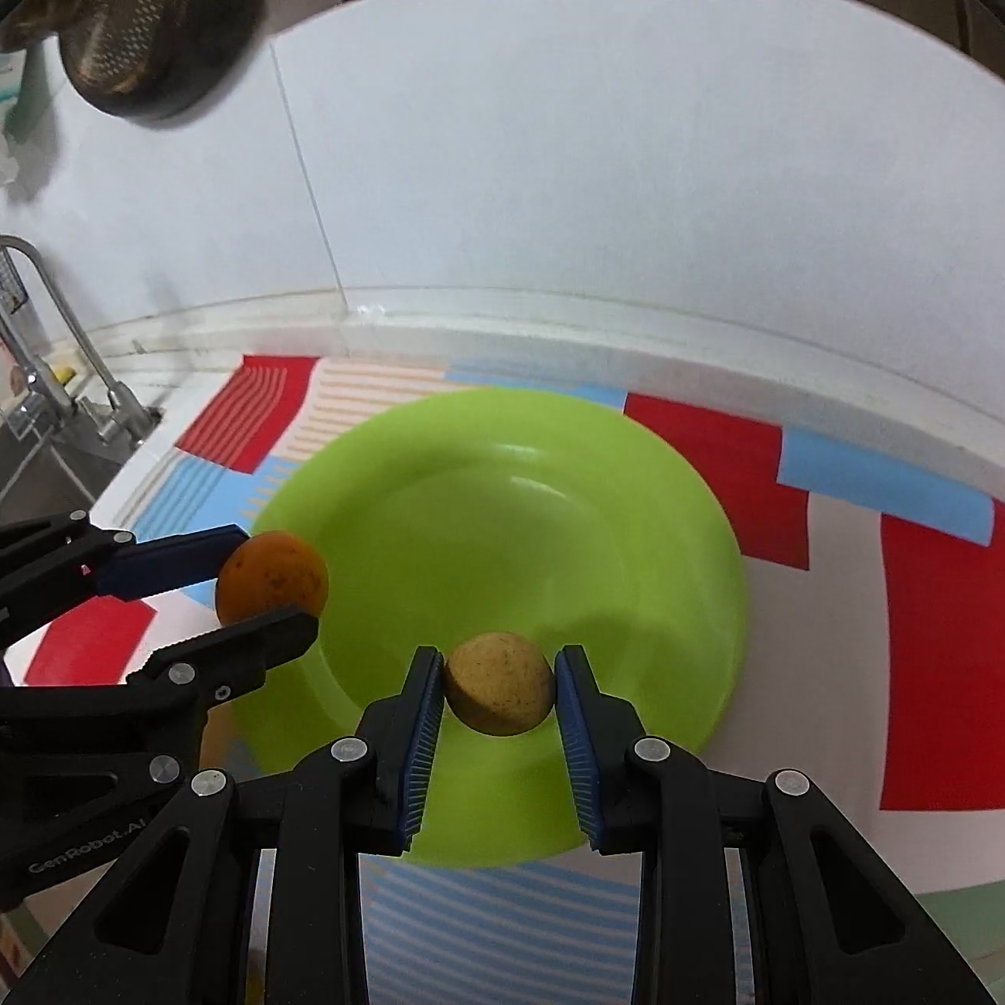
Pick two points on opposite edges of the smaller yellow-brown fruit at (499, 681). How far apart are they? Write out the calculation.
Real size ≈ 2.7 cm
Edges: (499, 631), (499, 737)
Size in the image = 737 - 631 = 106 px
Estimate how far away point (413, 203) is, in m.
0.21
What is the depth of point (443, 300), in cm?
25.4
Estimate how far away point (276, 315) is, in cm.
29.8
